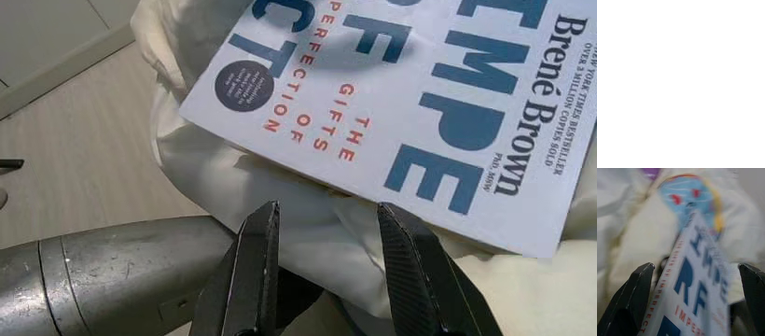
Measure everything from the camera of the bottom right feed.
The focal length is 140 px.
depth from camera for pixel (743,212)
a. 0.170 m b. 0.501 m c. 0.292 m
c
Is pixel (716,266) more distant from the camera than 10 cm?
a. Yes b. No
a
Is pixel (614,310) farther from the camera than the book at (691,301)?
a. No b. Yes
a
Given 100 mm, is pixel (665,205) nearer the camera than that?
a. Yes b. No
b
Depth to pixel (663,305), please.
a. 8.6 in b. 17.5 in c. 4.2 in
c
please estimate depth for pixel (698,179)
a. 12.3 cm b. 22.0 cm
b
